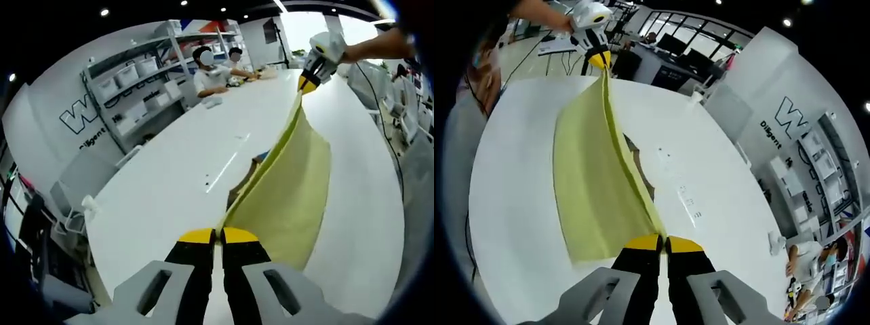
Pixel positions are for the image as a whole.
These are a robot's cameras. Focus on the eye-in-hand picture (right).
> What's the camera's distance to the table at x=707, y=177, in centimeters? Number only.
49
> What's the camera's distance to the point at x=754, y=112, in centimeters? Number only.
187
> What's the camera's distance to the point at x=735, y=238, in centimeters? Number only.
39
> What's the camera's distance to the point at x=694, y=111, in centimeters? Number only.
79
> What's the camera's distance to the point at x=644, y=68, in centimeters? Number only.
191
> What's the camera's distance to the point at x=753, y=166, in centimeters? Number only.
207
